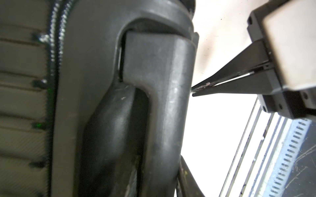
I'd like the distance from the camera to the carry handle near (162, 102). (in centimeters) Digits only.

6.5

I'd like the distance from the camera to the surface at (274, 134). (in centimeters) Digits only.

25.8

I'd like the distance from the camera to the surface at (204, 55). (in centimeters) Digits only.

25.4

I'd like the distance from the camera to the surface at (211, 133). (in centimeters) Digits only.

26.2

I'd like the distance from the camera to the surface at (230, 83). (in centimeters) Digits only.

12.6

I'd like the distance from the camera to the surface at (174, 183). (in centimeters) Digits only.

7.2

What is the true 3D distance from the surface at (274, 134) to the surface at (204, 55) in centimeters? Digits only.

24.0

